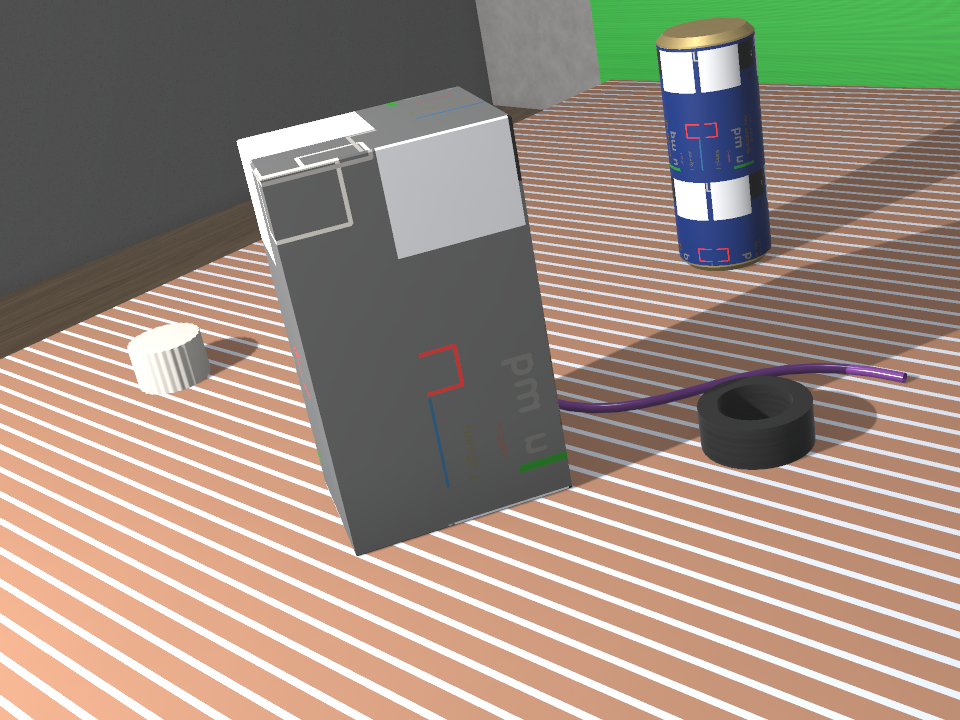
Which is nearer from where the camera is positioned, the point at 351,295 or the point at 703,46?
the point at 351,295

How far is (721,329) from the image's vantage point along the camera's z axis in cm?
64.2

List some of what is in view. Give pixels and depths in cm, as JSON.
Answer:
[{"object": "cap", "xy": [169, 358], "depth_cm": 68.3}]

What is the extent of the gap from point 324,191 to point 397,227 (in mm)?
31

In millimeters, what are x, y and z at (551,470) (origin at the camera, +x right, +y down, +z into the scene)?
(30, 46, 520)

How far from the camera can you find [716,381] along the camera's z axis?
0.58 m

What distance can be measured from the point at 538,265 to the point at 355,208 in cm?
32.7

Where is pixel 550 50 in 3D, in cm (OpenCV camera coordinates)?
(24.4, -107.1, 430.2)

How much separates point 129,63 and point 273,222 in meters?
3.47

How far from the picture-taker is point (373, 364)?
0.48 meters

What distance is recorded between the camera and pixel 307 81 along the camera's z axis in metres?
4.09

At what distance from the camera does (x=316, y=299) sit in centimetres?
46.2

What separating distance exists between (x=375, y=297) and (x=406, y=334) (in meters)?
0.02

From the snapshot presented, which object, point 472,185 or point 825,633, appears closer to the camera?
point 825,633

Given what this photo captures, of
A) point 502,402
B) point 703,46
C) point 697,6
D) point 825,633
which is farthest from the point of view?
point 697,6

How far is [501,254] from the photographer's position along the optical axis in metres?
0.48

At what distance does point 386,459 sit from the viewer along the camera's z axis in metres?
0.49

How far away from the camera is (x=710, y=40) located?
0.65 metres
